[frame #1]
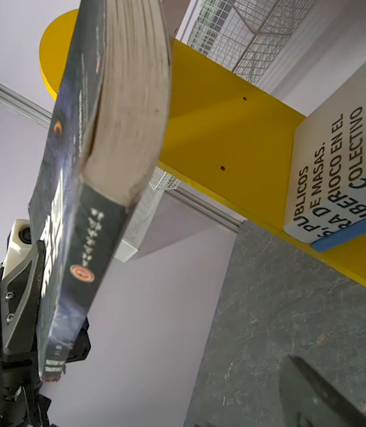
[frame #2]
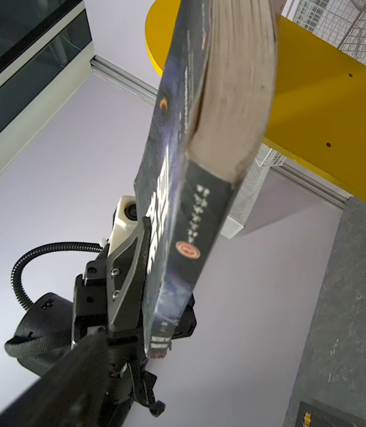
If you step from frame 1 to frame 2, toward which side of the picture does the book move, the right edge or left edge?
right edge
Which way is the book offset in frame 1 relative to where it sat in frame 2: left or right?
left
